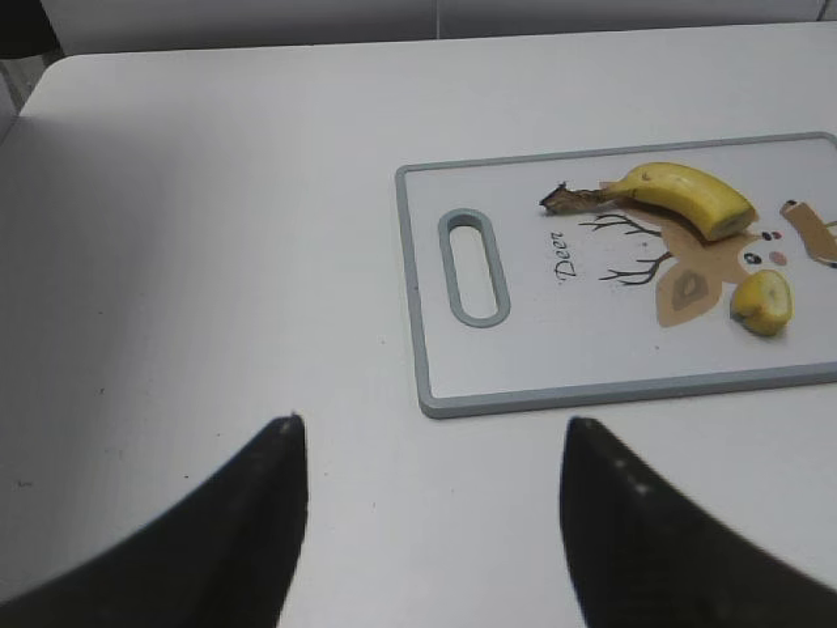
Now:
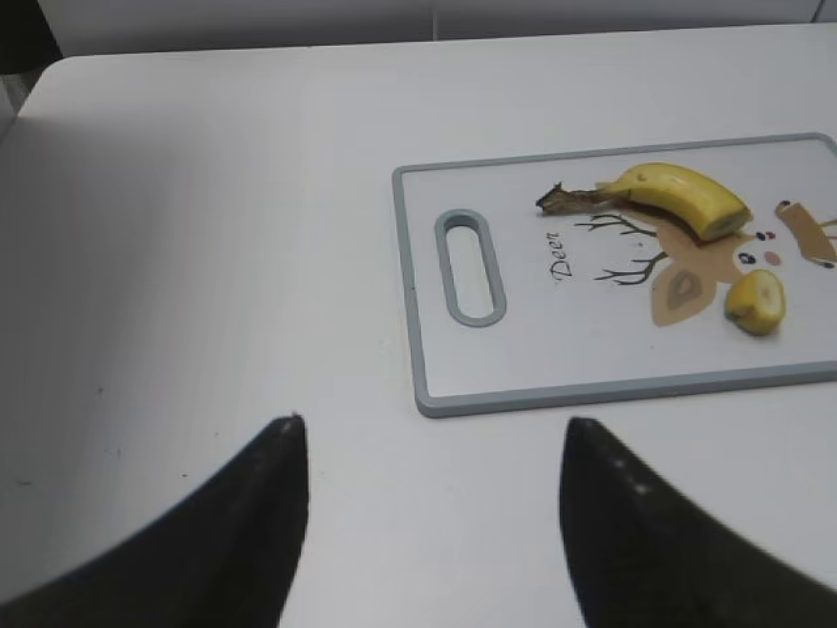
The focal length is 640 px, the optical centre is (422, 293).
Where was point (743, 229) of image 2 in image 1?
[748, 229]
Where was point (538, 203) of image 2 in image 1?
[541, 202]
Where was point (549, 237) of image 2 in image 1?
[553, 237]
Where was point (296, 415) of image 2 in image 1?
[295, 415]
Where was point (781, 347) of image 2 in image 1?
[788, 348]
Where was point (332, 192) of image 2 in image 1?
[335, 192]
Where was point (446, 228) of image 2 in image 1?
[449, 227]
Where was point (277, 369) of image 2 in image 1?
[279, 369]
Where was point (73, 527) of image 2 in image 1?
[74, 529]
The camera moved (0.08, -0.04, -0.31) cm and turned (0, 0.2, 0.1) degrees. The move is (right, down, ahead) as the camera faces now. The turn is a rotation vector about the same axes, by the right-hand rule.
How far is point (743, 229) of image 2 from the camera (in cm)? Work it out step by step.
Match in image 1: (748, 229)
Lens distortion: small
With the camera's turn undone = (748, 229) rotated by (0, -0.2, -0.1) degrees = (745, 229)
Parallax in x = 745 - 743 = 2 px, too small to triangulate
Estimated depth ≈ 46.8 cm
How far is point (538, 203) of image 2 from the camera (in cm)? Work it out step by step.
Match in image 1: (541, 202)
Lens distortion: small
With the camera's turn undone = (541, 202) rotated by (0, -0.2, -0.1) degrees = (539, 202)
Parallax in x = 539 - 538 = 1 px, too small to triangulate
Estimated depth ≈ 48.3 cm
